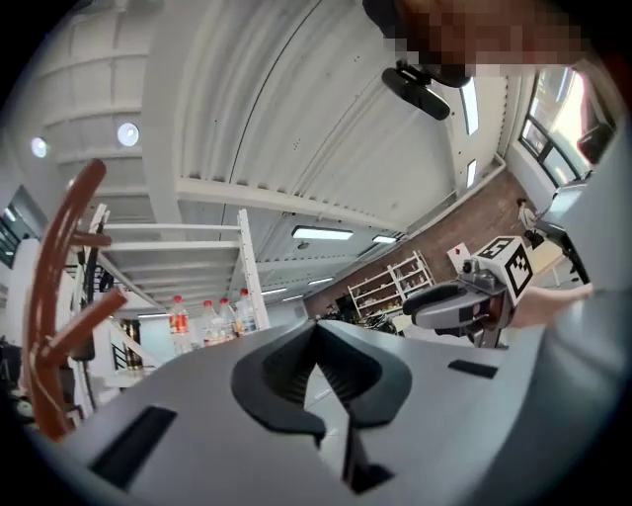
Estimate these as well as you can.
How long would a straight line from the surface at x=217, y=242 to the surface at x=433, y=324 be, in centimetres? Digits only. 65.8
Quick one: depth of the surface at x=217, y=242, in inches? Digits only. 20.6
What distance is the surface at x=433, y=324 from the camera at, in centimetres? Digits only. 13.3
